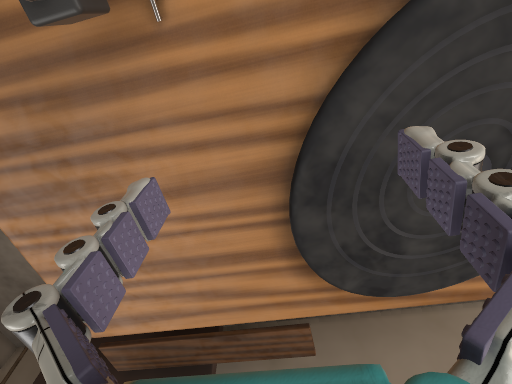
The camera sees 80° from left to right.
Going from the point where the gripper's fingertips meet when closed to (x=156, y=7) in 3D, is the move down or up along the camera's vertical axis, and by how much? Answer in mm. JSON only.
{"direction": "up", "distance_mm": 174}

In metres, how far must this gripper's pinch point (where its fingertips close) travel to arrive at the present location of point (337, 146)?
0.217

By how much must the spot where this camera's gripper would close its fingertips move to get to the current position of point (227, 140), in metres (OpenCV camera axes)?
(-0.044, -0.055, 0.227)

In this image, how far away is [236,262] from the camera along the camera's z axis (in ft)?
1.588

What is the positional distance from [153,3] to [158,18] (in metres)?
0.013

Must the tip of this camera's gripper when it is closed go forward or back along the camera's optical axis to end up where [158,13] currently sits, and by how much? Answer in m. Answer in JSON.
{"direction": "forward", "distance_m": 0.154}

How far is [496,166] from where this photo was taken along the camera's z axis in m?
0.347

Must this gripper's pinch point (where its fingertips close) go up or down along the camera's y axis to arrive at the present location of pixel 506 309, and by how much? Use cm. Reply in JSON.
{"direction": "down", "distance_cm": 3.1}

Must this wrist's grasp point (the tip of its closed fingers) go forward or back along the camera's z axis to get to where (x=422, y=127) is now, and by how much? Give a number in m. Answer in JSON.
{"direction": "back", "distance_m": 0.021}

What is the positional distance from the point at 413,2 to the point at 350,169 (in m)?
0.171

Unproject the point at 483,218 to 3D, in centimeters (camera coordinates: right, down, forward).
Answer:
(6.1, 0.7, 8.2)

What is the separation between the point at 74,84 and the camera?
0.350 metres

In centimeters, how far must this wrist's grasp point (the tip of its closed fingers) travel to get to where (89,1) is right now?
14.1

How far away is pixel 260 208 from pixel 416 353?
140.4 cm

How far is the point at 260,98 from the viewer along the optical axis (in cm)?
34.7

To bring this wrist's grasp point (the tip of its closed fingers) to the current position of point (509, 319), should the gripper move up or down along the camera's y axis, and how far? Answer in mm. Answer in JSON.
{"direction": "down", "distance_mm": 32}

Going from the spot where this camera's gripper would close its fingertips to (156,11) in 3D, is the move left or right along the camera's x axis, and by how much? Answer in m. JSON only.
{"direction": "left", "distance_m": 0.107}

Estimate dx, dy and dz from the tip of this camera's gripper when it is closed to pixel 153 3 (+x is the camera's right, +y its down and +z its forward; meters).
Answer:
(-0.109, -0.177, 0.149)

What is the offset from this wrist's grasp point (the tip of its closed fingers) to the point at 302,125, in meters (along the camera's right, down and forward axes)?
(0.047, -0.071, 0.212)

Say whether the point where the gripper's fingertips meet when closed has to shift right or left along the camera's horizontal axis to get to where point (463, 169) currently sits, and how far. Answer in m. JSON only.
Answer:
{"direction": "right", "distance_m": 0.058}
